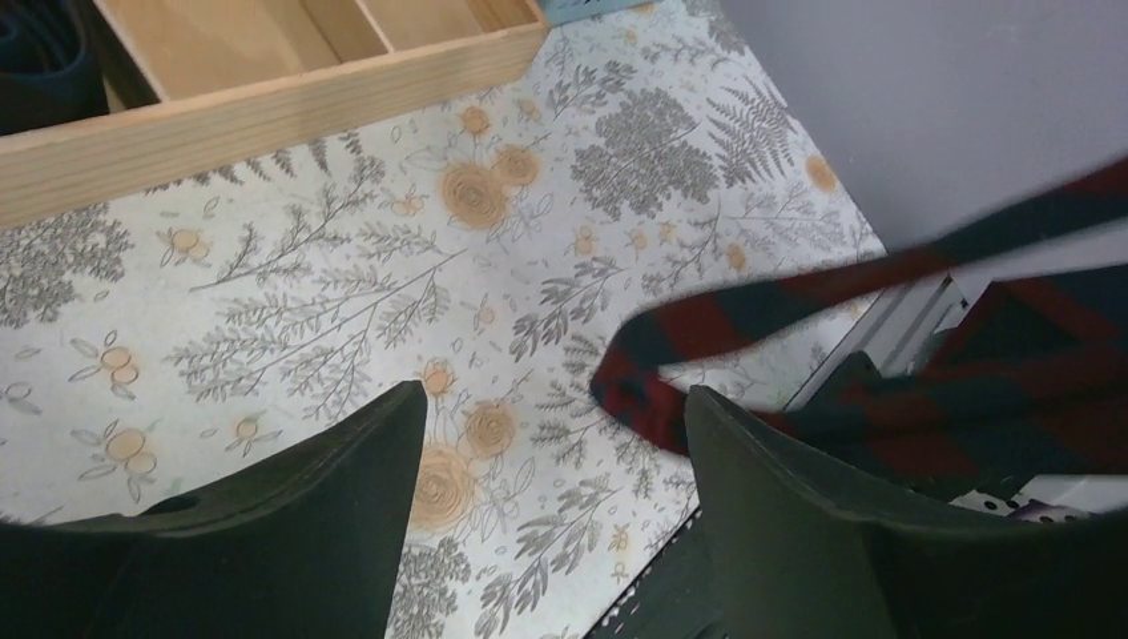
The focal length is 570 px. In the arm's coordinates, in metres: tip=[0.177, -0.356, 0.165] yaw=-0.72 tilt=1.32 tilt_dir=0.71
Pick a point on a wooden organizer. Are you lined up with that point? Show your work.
Wooden organizer: at (248, 107)
Going straight down, the gripper lands at: (407, 478)
Gap right in the picture: about -0.100 m
Gap up in the picture: about 0.149 m
Picture right, in the arm's axes = (cos(yaw), sin(yaw)) = (cos(-0.72), sin(-0.72)) = (0.752, -0.659)
Picture up, in the arm's axes = (-sin(yaw), cos(yaw)) = (0.659, 0.752)
Move = gap right * picture right + gap up * picture up = -0.100 * (0.752, -0.659) + 0.149 * (0.659, 0.752) = (0.023, 0.178) m
Target = tip + move = (0.177, -0.356) + (0.023, 0.178) = (0.200, -0.178) m
Distance to move = sqrt(0.023^2 + 0.178^2) = 0.179 m
Lined up (within 0.02 m)? 0.179 >= 0.02, so no
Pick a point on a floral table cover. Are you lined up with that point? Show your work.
Floral table cover: at (436, 246)
Going straight down, the gripper lands at: (407, 478)
Gap right in the picture: about 0.001 m
Gap up in the picture: about 0.127 m
Picture right, in the arm's axes = (cos(yaw), sin(yaw)) = (cos(-0.72), sin(-0.72)) = (0.752, -0.659)
Picture up, in the arm's axes = (-sin(yaw), cos(yaw)) = (0.659, 0.752)
Move = gap right * picture right + gap up * picture up = 0.001 * (0.752, -0.659) + 0.127 * (0.659, 0.752) = (0.084, 0.095) m
Target = tip + move = (0.177, -0.356) + (0.084, 0.095) = (0.261, -0.261) m
Distance to move = sqrt(0.084^2 + 0.095^2) = 0.127 m
Lined up (within 0.02 m)? 0.127 >= 0.02, so no
